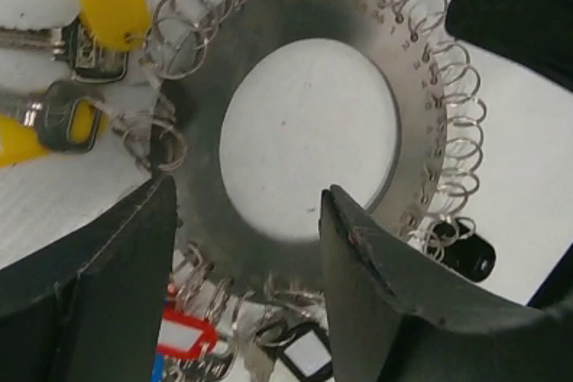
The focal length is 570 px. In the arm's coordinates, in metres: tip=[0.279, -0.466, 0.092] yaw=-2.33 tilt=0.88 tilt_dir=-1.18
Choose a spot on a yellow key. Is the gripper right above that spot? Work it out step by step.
Yellow key: pixel (115, 12)
Spot straight below the gripper: (171, 156)
Gap right in the image ~ -0.021 m
Gap up in the image ~ 0.051 m
Image right, in the arm's axes = (cos(yaw), sin(yaw)) = (cos(-2.33), sin(-2.33)) = (-0.688, -0.725)
Image up, in the arm's axes = (-sin(yaw), cos(yaw)) = (0.725, -0.688)
Move = gap right * image right + gap up * image up = -0.021 * (-0.688, -0.725) + 0.051 * (0.725, -0.688) = (0.051, -0.020) m
Target = tip + move = (0.279, -0.466) + (0.051, -0.020) = (0.330, -0.486) m
Length of the move = sqrt(0.051**2 + (-0.020)**2) = 0.055 m
Lined up (within 0.02 m)? 0.055 >= 0.02, so no
